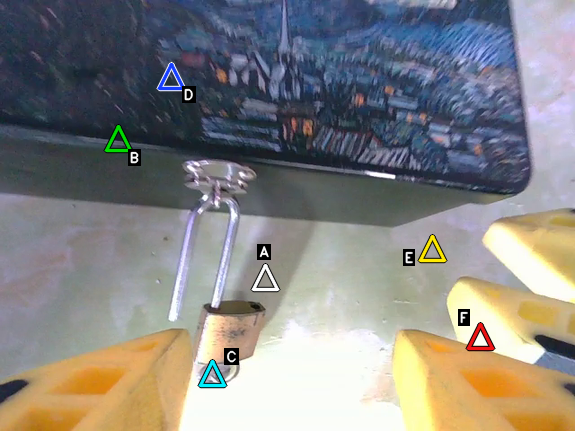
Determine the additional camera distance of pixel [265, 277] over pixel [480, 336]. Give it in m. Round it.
It's 0.07 m deeper.
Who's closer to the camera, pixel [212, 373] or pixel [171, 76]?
Pixel [171, 76].
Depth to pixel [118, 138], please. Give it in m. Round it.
Approximately 0.10 m.
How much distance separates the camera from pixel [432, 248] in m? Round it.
I'd say 0.22 m.
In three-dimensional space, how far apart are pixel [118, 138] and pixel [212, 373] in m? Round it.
0.12 m or so.
